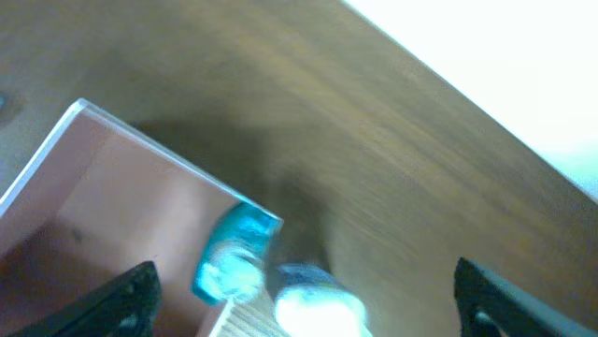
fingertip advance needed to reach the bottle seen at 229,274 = 10 cm
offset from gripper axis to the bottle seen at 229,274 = left: 5 cm, down: 9 cm
